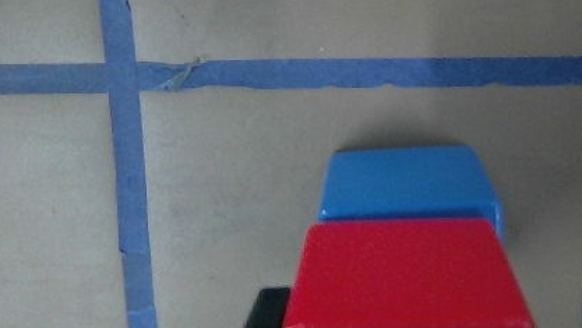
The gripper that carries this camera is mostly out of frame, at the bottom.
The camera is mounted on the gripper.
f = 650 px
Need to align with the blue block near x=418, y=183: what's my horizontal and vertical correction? left: 0.3 cm, up: 2.4 cm
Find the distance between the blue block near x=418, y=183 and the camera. 18.8 cm
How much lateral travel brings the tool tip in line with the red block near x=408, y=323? left: 0.8 cm
